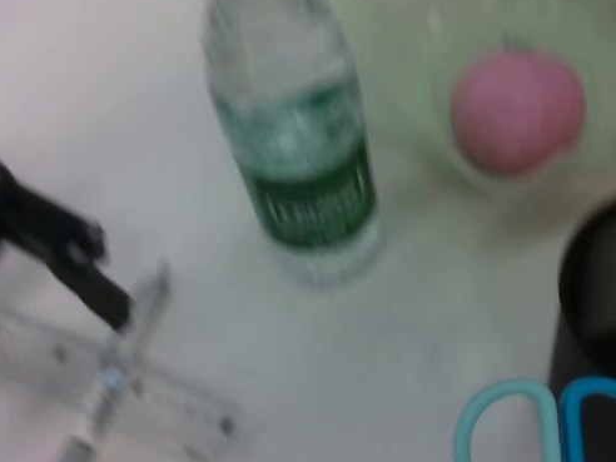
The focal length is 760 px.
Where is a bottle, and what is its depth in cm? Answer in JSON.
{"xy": [283, 83], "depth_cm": 27.4}
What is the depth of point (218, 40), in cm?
26.9
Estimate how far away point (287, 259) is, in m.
0.362
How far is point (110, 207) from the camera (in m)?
0.412
